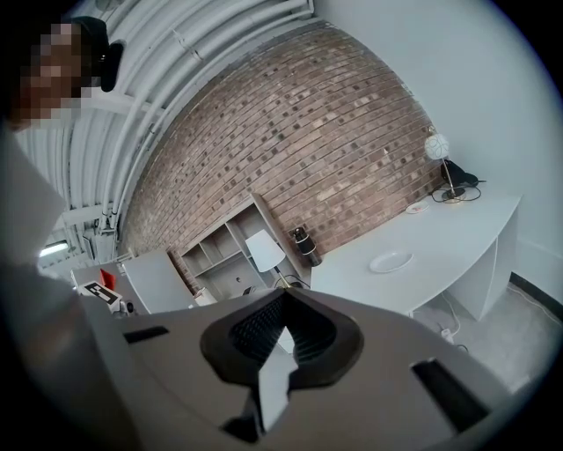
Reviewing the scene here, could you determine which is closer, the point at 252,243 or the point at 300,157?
the point at 252,243

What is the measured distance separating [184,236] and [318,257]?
123.9 cm

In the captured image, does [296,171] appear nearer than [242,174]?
Yes

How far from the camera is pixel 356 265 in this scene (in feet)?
1.849

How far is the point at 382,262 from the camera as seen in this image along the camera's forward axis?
0.463m

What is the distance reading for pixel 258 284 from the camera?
100.5 centimetres

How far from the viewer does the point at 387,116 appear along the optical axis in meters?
0.601

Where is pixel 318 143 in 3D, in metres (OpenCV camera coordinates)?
(0.205, -0.490, 0.739)

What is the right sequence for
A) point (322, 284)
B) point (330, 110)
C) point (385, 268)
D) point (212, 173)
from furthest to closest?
point (212, 173)
point (330, 110)
point (322, 284)
point (385, 268)

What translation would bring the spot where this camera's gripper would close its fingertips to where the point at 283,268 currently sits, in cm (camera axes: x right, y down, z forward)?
(-0.6, 26.8, 80.6)

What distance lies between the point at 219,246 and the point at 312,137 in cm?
104.5

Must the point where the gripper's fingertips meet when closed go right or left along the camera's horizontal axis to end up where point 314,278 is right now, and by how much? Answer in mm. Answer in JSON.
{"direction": "right", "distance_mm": 159}

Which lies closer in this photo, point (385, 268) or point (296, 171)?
point (385, 268)

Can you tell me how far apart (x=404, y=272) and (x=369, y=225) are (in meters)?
0.466

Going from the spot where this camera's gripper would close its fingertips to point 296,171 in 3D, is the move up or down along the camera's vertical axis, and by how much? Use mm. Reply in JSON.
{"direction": "up", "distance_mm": 375}

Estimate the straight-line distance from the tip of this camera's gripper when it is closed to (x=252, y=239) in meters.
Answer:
0.546

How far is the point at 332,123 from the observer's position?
694mm

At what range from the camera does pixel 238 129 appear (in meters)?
0.816

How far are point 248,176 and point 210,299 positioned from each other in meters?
0.933

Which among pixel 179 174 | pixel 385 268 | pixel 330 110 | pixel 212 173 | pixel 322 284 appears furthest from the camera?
pixel 179 174

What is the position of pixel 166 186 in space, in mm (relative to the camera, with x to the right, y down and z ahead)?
(-1202, -368, 1062)

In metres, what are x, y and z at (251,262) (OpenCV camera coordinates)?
(-0.222, 0.253, 0.826)

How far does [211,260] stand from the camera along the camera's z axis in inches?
35.82

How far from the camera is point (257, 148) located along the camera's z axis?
82.1cm

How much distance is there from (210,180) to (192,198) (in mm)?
267

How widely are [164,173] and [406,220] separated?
2.024 metres

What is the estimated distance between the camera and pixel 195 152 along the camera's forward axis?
3.030 feet
